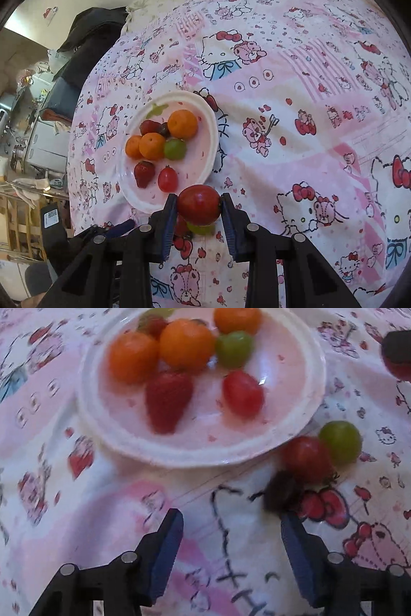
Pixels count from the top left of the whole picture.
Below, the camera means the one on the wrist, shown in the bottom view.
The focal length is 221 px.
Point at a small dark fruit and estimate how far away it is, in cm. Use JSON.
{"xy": [282, 492], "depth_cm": 12.7}
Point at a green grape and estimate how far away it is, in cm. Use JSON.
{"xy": [341, 441], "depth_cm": 13.3}
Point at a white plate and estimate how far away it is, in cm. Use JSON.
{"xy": [305, 347], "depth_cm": 16.5}
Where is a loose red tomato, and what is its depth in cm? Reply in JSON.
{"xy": [305, 458], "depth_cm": 12.7}
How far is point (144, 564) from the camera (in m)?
0.073
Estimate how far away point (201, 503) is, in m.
0.132
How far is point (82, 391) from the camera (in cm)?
12.8
